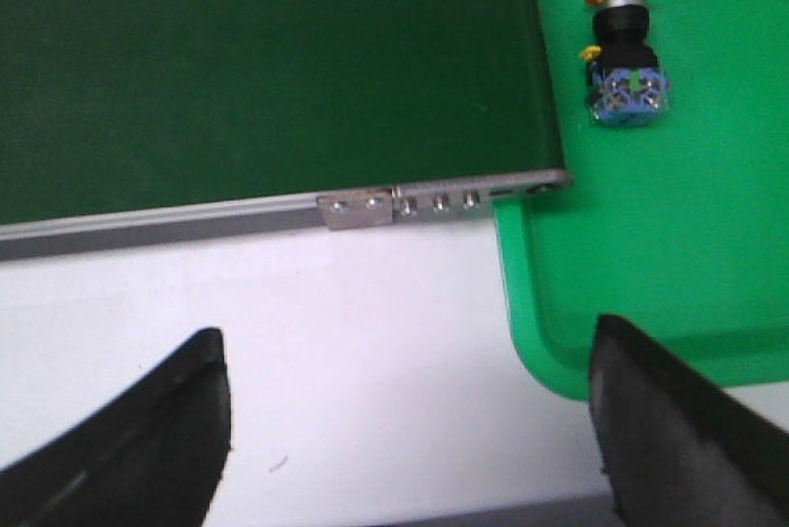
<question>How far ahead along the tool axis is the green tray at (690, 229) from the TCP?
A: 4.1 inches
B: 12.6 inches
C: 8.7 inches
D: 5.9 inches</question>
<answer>C: 8.7 inches</answer>
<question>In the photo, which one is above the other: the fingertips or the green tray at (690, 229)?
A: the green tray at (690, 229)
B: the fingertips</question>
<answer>A: the green tray at (690, 229)</answer>
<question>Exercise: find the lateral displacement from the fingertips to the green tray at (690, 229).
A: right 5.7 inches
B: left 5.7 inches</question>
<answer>A: right 5.7 inches</answer>
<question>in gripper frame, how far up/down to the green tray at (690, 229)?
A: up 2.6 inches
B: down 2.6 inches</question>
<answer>B: down 2.6 inches</answer>
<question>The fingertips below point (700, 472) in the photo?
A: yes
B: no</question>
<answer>B: no</answer>
